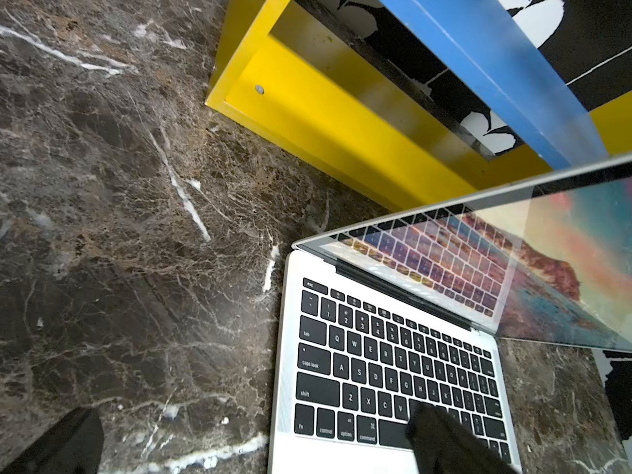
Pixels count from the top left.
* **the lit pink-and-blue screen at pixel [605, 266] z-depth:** 9 inches.
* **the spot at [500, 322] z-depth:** 15 inches.
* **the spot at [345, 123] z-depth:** 15 inches.
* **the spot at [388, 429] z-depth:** 11 inches.
